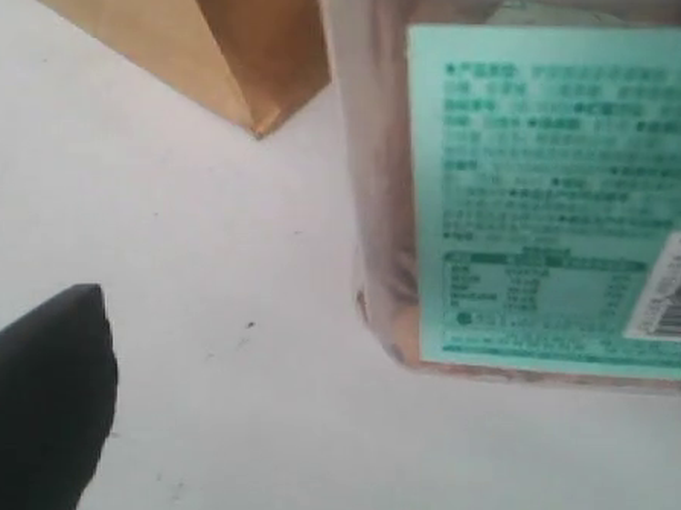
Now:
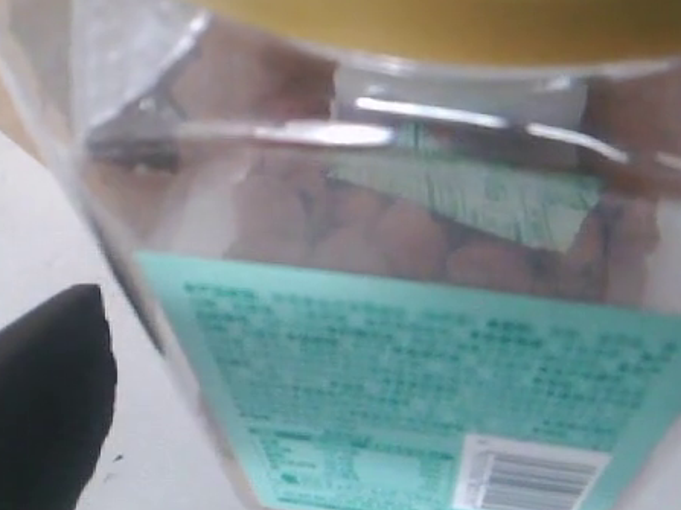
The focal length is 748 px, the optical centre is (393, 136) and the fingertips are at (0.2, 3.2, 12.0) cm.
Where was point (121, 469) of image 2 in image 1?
[252, 336]
